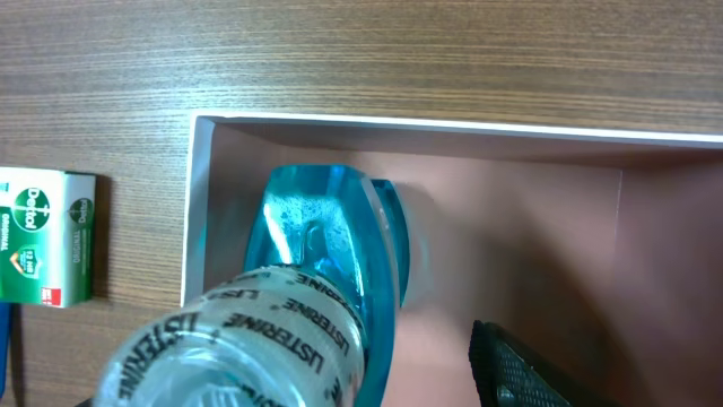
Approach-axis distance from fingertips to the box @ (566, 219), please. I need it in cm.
10.7 cm along the approach axis.
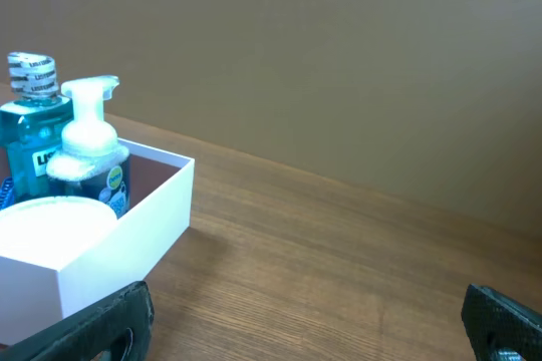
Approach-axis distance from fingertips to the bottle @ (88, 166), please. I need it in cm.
18.9 cm along the approach axis.
